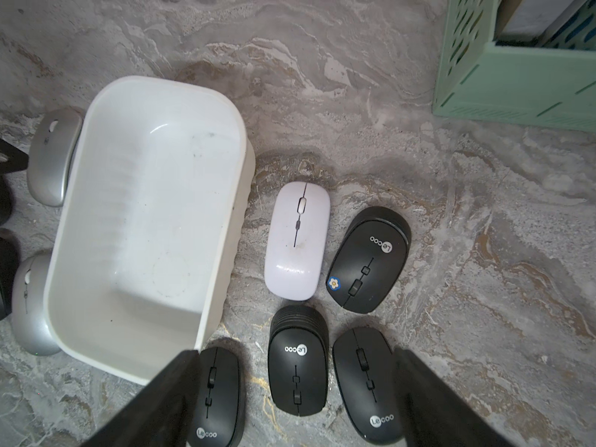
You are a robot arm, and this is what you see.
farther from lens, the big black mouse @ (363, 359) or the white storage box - The white storage box.
